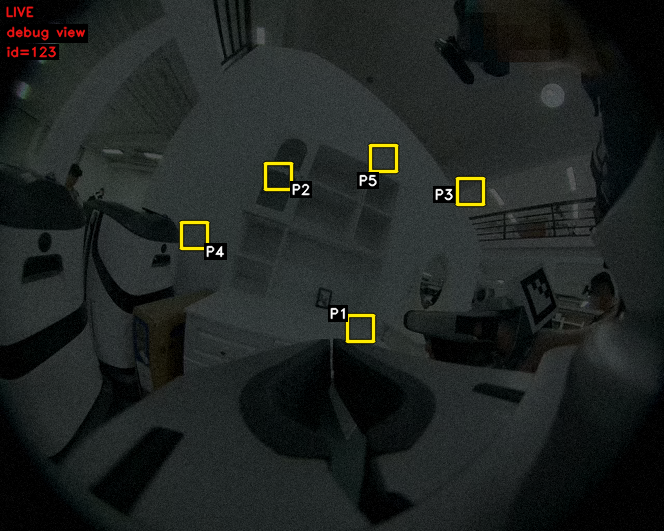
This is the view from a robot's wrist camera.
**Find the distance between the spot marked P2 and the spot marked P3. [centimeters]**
633.6 cm

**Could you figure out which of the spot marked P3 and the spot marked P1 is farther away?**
the spot marked P3

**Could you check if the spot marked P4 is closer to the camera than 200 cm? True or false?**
true

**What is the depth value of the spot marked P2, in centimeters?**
92.0 cm

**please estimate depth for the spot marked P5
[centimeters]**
142.9 cm

